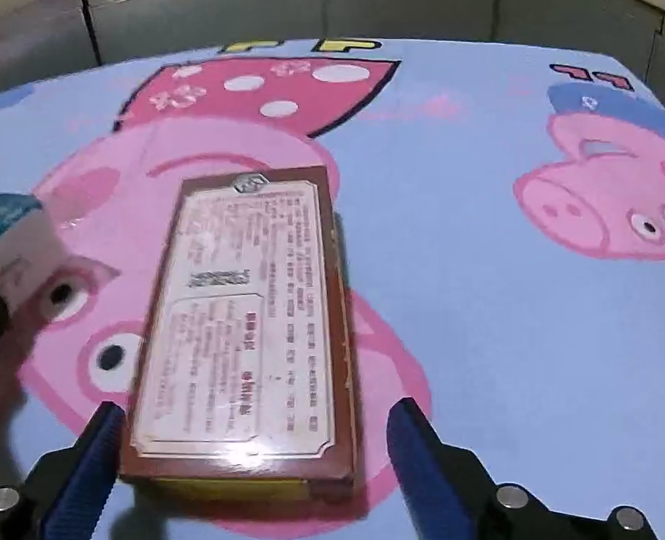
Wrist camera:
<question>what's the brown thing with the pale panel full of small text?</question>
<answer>it's a box.</answer>
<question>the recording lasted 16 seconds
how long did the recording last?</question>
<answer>16 seconds</answer>
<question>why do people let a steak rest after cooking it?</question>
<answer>resting helps the meat hold on to its juices when you cut it.</answer>
<question>Estimate the distance between the camera and the cartoon-pig desk near column 506, row 332. Use centimetres. Digits only.</question>
<answer>14.8</answer>
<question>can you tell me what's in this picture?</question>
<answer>a brown box with a pale printed panel is lying on a light blue surface decorated with pink cartoon pigs, with a gripper reaching in from the bottom.</answer>
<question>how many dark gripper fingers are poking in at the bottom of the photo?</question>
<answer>there are two.</answer>
